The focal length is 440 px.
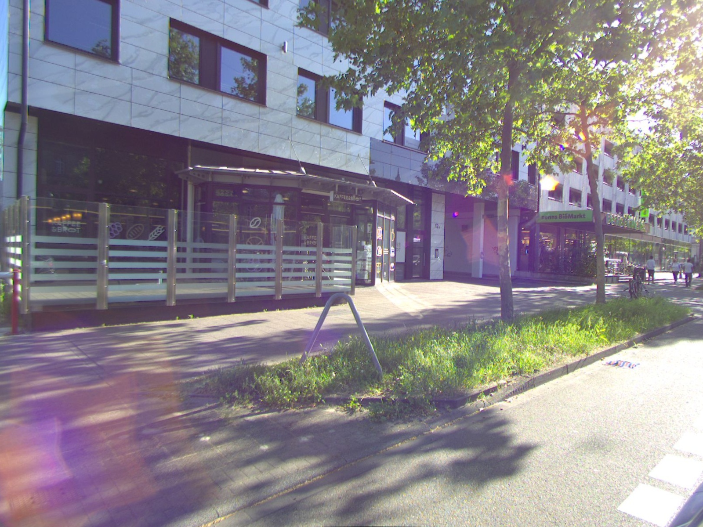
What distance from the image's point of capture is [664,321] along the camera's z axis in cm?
955

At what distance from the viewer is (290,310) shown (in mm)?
10091

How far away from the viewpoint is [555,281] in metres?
22.8

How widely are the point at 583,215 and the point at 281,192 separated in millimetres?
19135

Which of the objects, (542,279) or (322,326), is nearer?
(322,326)

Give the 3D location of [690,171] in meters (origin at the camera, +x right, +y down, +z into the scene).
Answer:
(18.54, -4.81, 22.92)

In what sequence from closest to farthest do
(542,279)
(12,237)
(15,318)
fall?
(15,318) → (12,237) → (542,279)

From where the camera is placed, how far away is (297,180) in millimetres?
13664

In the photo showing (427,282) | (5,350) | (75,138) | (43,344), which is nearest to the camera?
(5,350)

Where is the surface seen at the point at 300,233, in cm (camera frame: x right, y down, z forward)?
(-188, -109, 1644)

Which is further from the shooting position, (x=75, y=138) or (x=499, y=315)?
(x=75, y=138)

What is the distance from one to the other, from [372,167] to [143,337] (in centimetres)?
1177

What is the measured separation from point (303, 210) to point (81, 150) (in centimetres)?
647

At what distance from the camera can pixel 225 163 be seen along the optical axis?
46.9 ft

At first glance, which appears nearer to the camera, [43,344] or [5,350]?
[5,350]

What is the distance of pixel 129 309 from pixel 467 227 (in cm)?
2498

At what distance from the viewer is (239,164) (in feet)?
47.1

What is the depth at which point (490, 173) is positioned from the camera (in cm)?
2260

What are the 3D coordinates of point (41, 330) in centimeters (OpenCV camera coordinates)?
(-506, 105, 742)

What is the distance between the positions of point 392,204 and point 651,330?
10.6 meters

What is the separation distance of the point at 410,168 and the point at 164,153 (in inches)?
380

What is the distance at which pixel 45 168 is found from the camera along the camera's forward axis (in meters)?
11.8

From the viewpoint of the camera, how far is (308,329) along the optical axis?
7.92 metres
